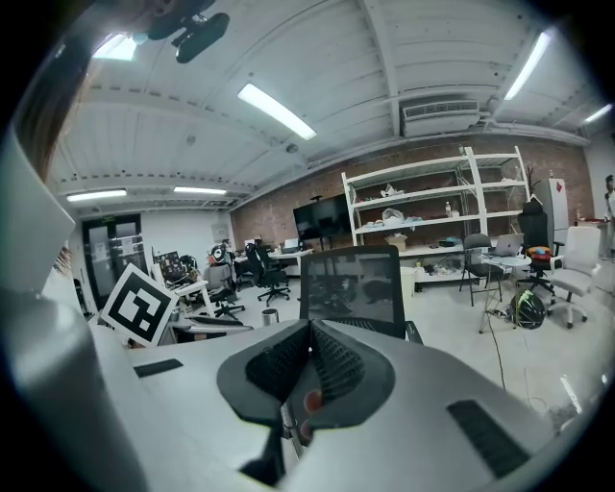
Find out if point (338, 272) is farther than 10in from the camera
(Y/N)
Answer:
Y
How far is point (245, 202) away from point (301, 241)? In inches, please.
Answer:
109.4
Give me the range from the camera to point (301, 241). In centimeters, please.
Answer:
336.1
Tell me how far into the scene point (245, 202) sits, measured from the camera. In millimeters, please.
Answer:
4611
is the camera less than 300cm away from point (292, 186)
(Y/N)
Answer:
N
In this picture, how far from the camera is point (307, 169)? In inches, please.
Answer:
132.2
